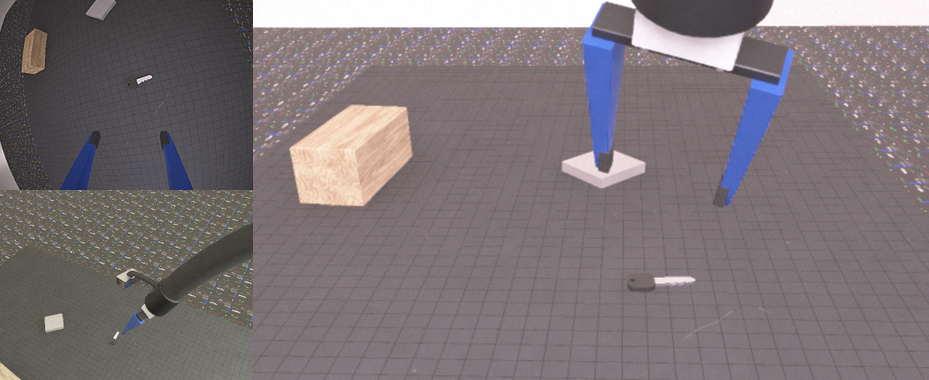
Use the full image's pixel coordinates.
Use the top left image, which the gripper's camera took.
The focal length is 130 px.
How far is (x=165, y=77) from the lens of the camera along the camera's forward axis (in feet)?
0.689

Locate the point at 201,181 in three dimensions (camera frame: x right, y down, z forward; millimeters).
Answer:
(151, 178, 182)

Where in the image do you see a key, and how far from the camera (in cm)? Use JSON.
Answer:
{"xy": [136, 81], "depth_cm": 22.2}

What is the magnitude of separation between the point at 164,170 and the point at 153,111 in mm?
120

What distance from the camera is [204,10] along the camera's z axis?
18.4 centimetres

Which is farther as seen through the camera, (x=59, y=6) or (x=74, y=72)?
(x=59, y=6)

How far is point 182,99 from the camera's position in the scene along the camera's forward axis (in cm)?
20.1

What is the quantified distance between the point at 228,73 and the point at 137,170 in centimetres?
26.2

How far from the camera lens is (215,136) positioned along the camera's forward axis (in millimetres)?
179

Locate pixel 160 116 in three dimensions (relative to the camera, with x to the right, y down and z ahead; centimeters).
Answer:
(5.9, 3.7, 21.2)

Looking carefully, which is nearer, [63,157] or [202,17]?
[202,17]

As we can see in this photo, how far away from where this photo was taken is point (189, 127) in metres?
0.196

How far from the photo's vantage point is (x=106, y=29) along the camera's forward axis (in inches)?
9.73

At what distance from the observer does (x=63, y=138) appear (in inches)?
11.07

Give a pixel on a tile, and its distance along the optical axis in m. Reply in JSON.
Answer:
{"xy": [101, 8], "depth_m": 0.243}

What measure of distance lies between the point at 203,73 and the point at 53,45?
0.372 meters

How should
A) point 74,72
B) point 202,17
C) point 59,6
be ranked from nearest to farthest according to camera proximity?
point 202,17 → point 74,72 → point 59,6

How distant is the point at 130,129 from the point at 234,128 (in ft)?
0.667

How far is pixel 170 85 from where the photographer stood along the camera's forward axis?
0.207m

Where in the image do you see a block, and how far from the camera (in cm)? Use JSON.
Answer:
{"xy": [34, 52], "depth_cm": 26.9}
